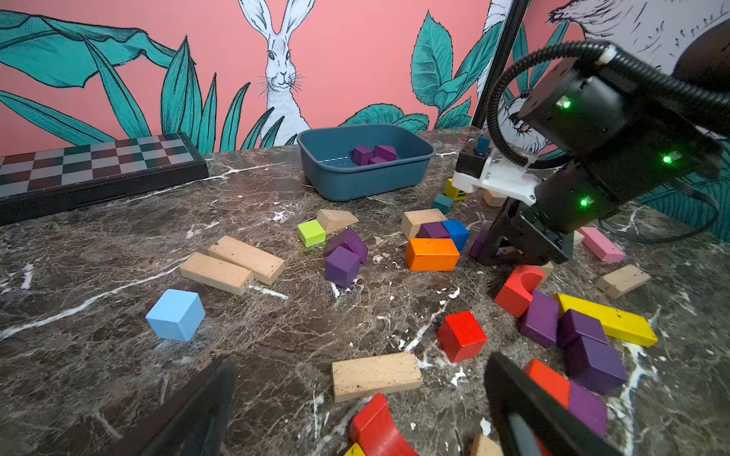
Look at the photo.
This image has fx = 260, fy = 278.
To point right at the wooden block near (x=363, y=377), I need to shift 0.4 cm to the right and 11.5 cm down.
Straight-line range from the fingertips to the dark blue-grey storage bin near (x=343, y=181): 32.8 cm.
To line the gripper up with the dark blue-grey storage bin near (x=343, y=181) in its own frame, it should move 2.4 cm to the left and 4.1 cm down.
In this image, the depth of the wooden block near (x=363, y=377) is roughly 21.1 cm.
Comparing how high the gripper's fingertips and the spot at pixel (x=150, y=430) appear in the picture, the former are higher.
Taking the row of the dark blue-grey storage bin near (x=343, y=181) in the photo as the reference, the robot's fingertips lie below it.
